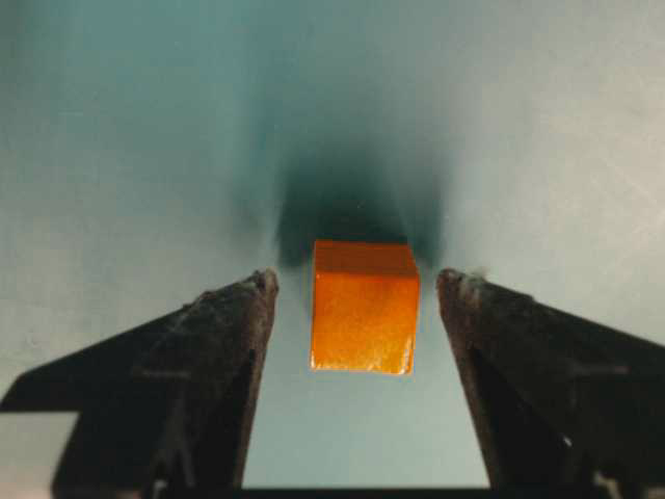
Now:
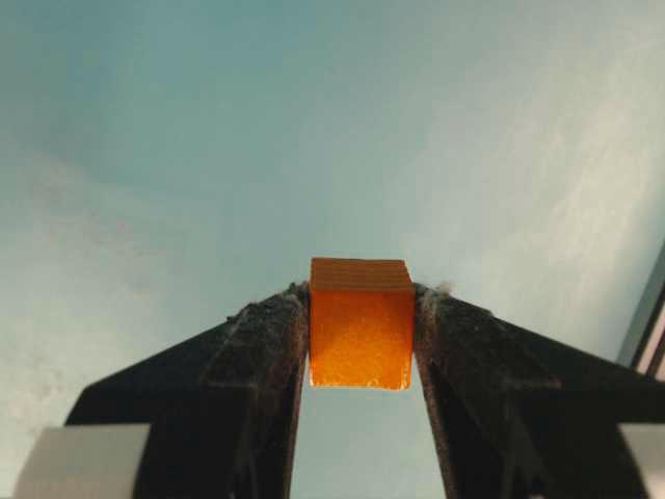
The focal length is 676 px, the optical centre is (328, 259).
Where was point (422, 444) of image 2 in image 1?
out of view
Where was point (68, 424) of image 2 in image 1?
on the gripper
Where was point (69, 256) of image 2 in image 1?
out of view
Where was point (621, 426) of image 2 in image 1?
on the gripper
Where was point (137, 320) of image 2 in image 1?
out of view
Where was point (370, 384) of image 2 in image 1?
moved
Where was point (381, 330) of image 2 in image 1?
moved
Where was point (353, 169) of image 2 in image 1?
hidden
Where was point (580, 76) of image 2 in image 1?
out of view
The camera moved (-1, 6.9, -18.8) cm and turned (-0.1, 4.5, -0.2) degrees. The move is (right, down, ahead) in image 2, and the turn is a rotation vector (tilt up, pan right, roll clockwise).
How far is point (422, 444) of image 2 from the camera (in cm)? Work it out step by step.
Same point in image 1: out of view, so can't triangulate
Depth ≈ 42.5 cm
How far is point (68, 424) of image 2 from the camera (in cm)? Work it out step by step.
Same point in image 1: it moves with the camera, so can't triangulate
Depth ≈ 8.0 cm
